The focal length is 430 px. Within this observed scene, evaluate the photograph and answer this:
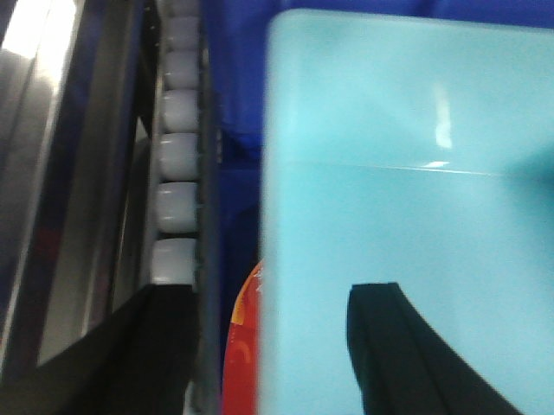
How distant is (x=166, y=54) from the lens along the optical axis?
0.344 m

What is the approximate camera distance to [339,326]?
0.765 feet

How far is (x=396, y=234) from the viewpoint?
24.9 centimetres

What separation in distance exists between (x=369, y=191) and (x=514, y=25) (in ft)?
0.366

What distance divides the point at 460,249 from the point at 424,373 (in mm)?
189

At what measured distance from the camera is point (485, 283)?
0.240 m

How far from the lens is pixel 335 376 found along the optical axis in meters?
0.225

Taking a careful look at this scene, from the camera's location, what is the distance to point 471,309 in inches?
9.41

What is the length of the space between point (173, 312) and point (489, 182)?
23.4cm

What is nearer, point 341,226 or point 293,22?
point 293,22

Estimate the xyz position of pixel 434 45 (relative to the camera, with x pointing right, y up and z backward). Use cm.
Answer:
(7.4, 6.3, -18.9)

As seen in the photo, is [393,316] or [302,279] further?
[302,279]

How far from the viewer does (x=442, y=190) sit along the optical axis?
0.262 meters

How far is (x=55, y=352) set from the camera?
242mm

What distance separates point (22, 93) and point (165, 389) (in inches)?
10.46

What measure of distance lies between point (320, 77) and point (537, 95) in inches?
4.18

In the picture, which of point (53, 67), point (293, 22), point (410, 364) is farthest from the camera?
point (53, 67)

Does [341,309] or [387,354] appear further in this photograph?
[341,309]

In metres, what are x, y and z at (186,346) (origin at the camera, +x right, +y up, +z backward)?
(-0.018, -0.036, -0.096)

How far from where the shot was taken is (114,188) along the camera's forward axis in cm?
27.6

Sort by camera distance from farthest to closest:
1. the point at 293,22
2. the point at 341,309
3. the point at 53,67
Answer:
the point at 53,67
the point at 341,309
the point at 293,22

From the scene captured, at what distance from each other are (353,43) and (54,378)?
0.560 feet

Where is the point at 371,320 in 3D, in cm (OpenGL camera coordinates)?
(2.3, -2.8, -9.2)
